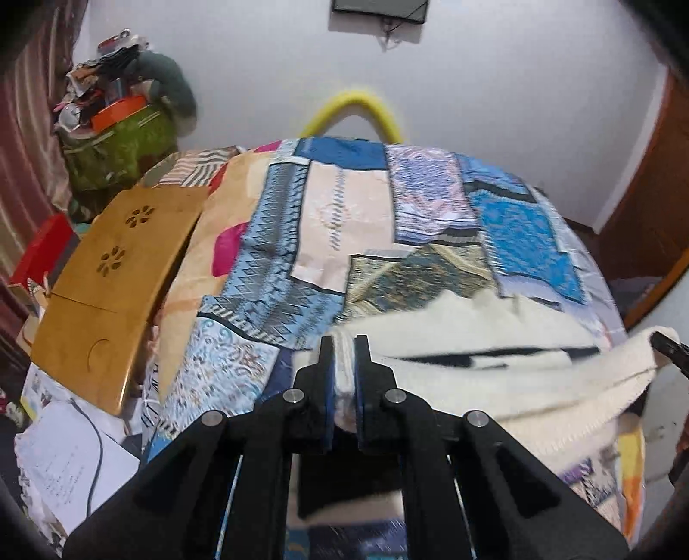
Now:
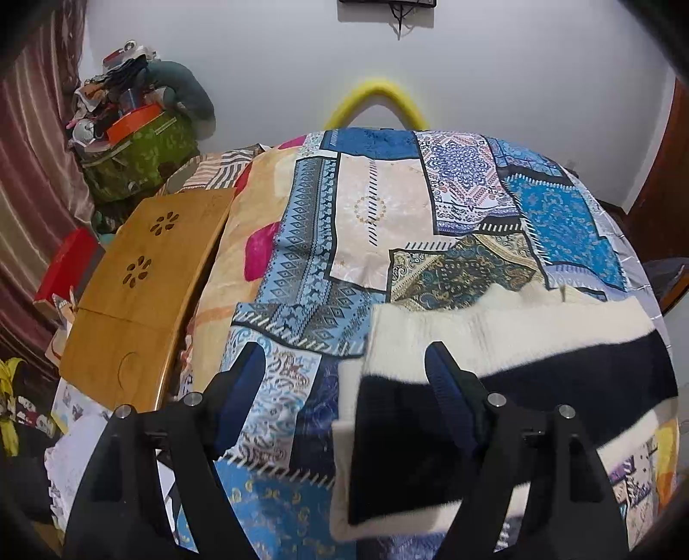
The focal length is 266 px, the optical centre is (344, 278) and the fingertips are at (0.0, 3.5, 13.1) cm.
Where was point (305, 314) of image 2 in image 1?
[265, 310]
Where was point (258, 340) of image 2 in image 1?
[221, 330]
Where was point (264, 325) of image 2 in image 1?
[227, 317]
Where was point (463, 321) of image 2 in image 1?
[411, 324]
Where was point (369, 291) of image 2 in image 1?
[327, 293]
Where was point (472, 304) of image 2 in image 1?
[423, 308]
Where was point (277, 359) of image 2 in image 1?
[238, 349]
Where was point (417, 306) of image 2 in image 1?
[371, 307]
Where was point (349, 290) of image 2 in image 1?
[308, 291]
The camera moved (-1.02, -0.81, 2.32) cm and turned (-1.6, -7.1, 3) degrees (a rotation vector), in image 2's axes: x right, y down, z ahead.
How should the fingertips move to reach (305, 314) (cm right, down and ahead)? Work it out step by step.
In image 1: (265, 310)
Lens distortion: small
With the camera's turn undone = (265, 310) rotated by (1.6, 7.1, -3) degrees = (301, 305)
Disparity in y = 305 − 314 = -9 px, too small to triangulate
Depth ≈ 31.4 cm
Right of the camera ≈ -4.8 cm
Down from the camera ≈ 4.3 cm
From the fingertips = (right, down, depth) − fingertips = (-4.8, 4.3, 31.4) − (0.0, 3.5, 13.1) = (-4.8, 0.8, 18.3) cm
Is that point where the fingertips would close? no
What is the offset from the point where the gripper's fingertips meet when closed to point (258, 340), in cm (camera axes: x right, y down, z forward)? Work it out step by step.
In image 1: (221, 330)
Lens distortion: too large to triangulate
Depth ≈ 27.2 cm
Right of the camera ≈ -9.4 cm
Down from the camera ≈ 6.7 cm
From the fingertips = (right, down, depth) − fingertips = (-9.4, 6.7, 27.2) − (0.0, 3.5, 13.1) = (-9.4, 3.2, 14.1) cm
Is that point where the fingertips would close? no
